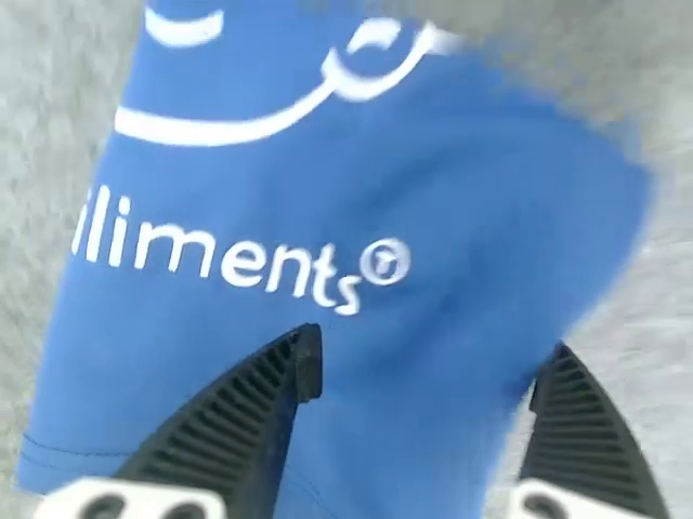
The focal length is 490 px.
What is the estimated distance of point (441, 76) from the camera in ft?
0.483

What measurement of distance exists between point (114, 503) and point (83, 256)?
96 millimetres

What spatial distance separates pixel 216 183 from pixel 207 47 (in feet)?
0.131

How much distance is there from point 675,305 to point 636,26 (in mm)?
94

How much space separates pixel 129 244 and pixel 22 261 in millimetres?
45

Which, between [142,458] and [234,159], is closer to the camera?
[142,458]

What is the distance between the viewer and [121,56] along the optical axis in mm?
145

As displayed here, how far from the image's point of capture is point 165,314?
0.146 m

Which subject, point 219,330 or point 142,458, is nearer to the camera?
point 142,458

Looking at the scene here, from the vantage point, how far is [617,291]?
168 millimetres

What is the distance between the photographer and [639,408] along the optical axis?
0.183 m

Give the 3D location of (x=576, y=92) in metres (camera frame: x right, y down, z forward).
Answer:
(0.067, -0.051, 0.149)

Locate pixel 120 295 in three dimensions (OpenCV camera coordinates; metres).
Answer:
(-0.070, 0.011, 0.145)

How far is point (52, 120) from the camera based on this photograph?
15.0cm

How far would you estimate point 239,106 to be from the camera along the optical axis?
5.74 inches

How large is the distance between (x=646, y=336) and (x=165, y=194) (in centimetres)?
16.9

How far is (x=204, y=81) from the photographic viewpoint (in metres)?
0.144

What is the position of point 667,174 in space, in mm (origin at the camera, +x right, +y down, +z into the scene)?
(100, -27, 157)

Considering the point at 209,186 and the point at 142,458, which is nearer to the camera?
the point at 142,458

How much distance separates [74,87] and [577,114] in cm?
15.2

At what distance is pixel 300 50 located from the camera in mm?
144
